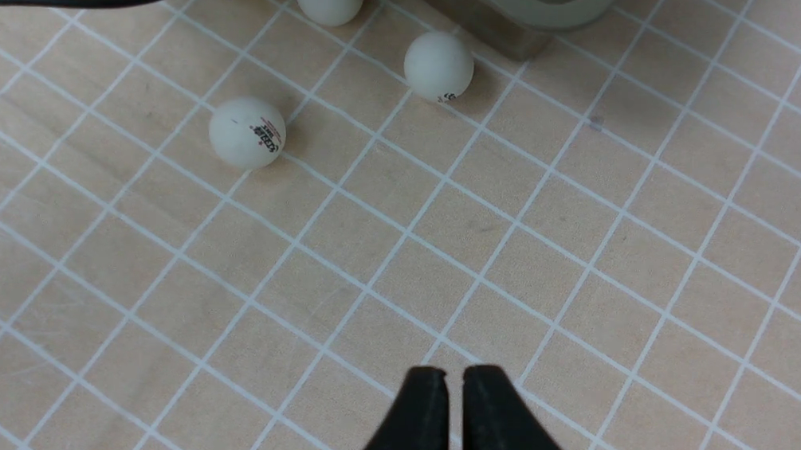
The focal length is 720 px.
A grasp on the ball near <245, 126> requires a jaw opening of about 1.5 inches.
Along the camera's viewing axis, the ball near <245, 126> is 14.8 inches out.
